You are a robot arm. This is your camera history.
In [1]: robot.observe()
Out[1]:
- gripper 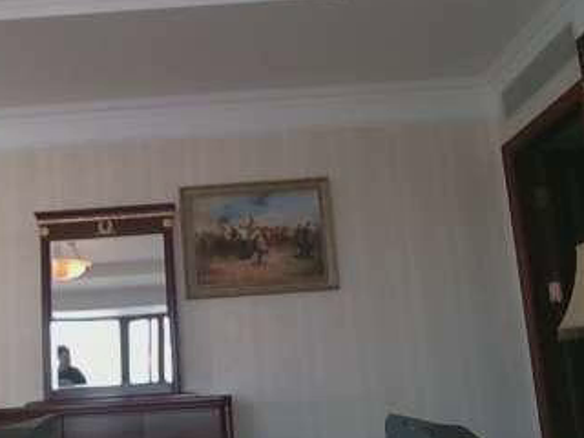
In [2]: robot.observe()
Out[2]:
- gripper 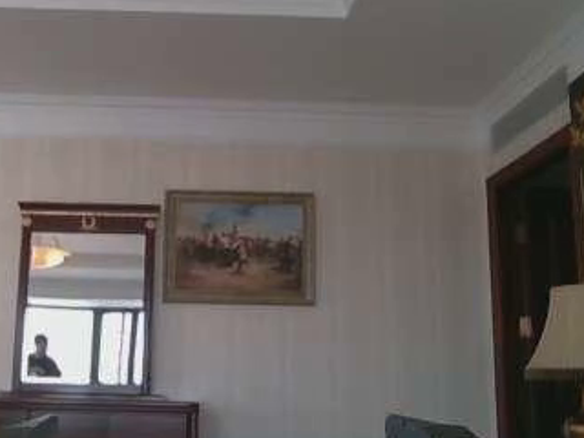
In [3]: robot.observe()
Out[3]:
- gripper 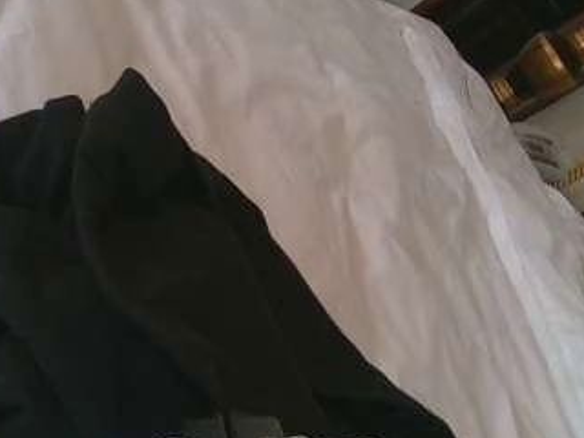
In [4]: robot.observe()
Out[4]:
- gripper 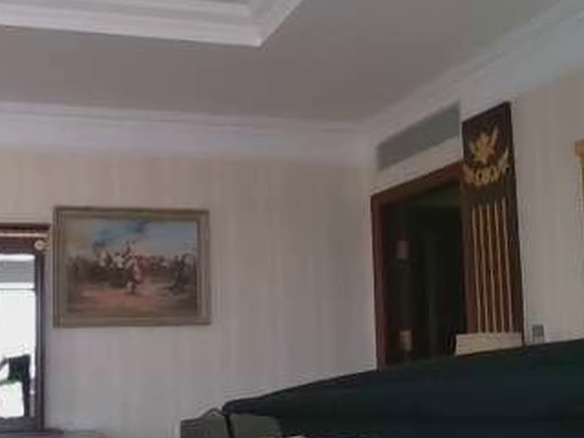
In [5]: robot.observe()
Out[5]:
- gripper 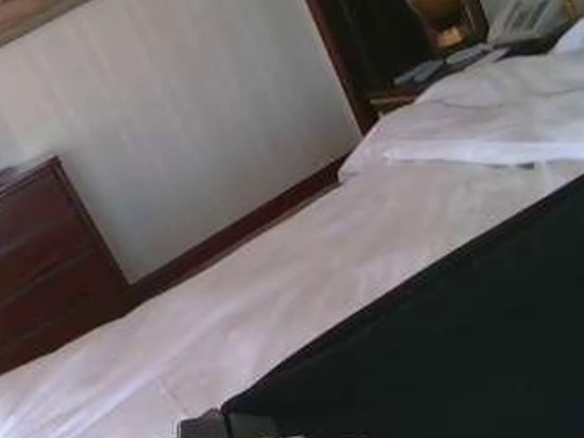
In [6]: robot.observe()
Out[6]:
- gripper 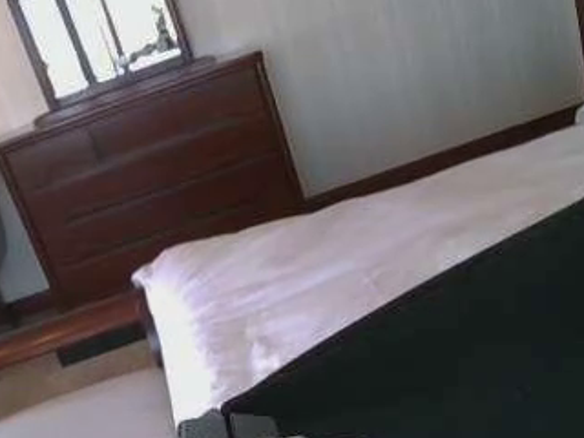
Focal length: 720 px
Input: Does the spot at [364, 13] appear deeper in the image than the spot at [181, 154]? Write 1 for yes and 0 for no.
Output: 1
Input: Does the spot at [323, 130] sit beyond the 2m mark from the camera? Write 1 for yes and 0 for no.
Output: 1
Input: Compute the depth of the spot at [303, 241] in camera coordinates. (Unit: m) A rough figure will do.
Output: 1.4
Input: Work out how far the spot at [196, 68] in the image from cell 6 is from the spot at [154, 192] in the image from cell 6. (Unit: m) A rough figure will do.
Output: 0.6
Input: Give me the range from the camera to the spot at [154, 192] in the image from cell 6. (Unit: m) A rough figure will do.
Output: 3.0
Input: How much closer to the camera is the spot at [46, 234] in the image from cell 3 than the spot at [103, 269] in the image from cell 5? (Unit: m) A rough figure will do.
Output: 2.8
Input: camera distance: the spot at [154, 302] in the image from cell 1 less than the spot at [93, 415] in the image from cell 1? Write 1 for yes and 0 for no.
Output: 0
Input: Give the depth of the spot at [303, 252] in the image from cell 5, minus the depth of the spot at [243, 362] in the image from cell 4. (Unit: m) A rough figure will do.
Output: -2.3
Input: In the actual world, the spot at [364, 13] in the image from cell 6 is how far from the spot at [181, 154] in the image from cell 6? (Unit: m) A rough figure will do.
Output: 1.2
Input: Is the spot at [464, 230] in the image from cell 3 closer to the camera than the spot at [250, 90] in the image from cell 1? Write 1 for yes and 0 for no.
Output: 1
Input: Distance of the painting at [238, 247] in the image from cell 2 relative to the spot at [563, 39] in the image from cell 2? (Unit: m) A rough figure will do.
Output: 1.8
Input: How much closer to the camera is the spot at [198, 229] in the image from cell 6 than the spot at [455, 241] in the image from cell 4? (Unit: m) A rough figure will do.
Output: 0.6
